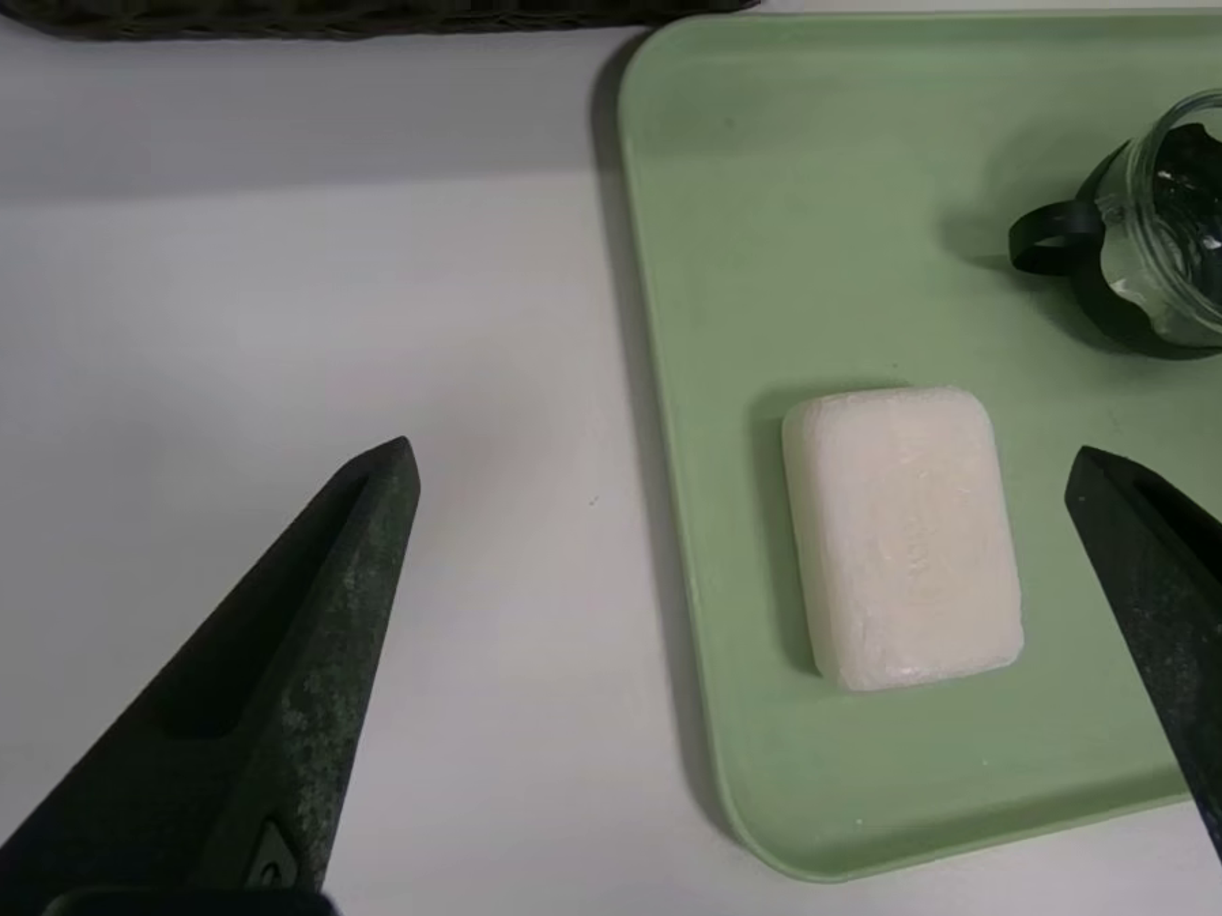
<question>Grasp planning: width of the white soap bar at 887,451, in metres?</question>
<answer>0.063 metres</answer>
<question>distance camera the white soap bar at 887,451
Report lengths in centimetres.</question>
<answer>25.3 centimetres</answer>
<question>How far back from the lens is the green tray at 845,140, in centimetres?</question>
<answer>29.4 centimetres</answer>
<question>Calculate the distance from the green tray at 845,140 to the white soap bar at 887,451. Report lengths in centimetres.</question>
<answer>11.4 centimetres</answer>
